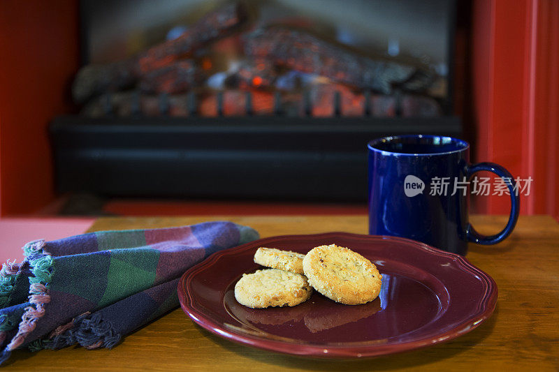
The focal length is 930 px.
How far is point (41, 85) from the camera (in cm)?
160.9
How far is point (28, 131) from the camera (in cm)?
155.9
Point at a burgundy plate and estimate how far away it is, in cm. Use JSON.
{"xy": [337, 327], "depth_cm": 61.9}
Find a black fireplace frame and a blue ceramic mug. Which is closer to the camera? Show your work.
Black fireplace frame: pixel (226, 155), depth ≈ 156.7 cm
Blue ceramic mug: pixel (428, 190), depth ≈ 72.3 cm
Compare the depths: 72.3 < 156.7
Closer to the camera: blue ceramic mug
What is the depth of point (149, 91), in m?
1.661
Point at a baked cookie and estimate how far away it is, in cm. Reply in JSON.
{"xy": [342, 274], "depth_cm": 65.2}
